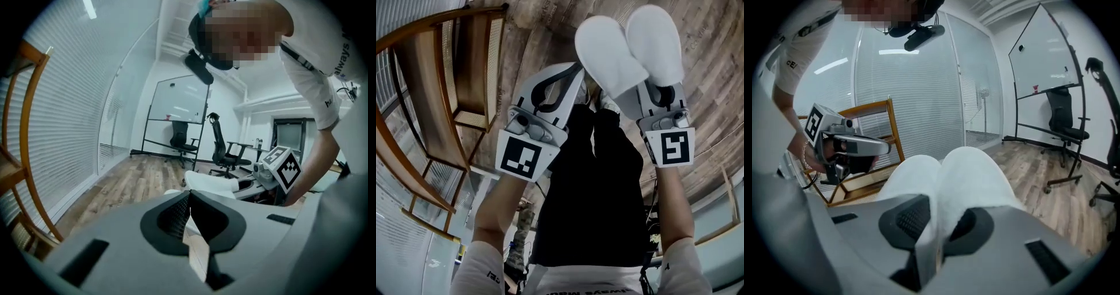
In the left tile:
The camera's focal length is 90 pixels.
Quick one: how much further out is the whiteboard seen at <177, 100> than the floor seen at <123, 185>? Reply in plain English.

by 0.64 meters

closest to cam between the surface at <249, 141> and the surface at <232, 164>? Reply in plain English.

It's the surface at <232, 164>.

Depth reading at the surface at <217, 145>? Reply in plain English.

I'd say 1.34 meters.

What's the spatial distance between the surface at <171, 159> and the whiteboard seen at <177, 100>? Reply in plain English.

Close to 1.32 meters.

